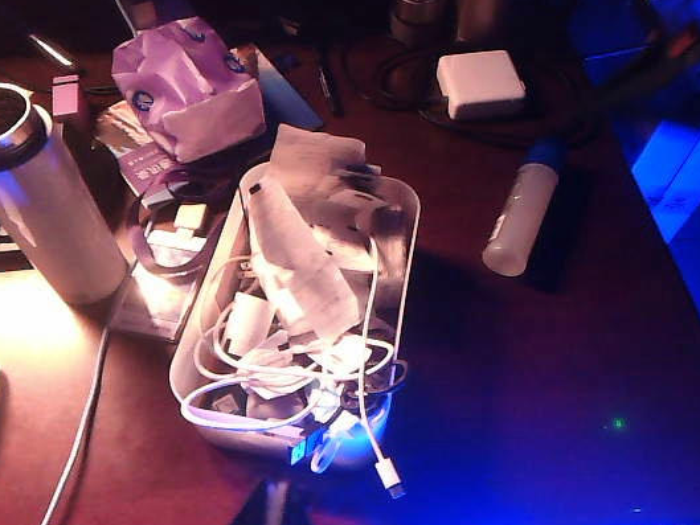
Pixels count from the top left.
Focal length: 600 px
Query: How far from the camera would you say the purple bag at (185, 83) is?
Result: about 0.546 meters
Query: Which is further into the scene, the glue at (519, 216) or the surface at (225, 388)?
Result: the glue at (519, 216)
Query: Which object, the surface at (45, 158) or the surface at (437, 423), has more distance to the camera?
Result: the surface at (437, 423)
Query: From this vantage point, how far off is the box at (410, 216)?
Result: about 0.489 meters
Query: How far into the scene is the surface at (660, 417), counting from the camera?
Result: about 0.481 meters
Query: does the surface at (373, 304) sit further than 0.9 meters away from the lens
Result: no
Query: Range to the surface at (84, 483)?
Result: about 0.446 meters
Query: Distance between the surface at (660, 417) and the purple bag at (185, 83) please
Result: about 0.490 meters
